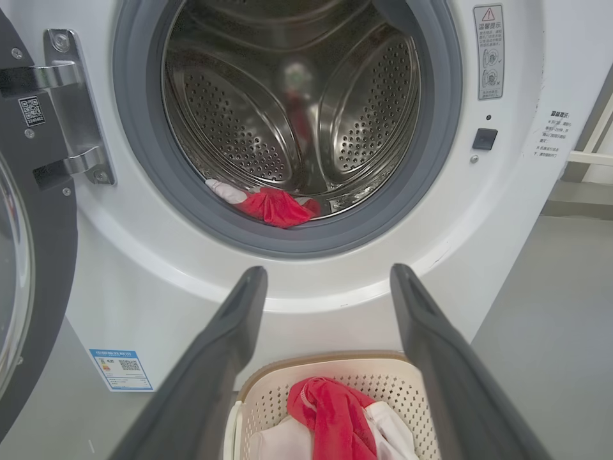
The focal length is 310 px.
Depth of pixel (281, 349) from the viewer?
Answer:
46.8cm
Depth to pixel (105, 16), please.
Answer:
27.1cm
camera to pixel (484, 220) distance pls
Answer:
35.4cm
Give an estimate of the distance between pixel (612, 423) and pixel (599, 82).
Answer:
63.8cm
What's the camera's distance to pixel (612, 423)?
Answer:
50.8cm
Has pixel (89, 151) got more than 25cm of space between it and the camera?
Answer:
yes
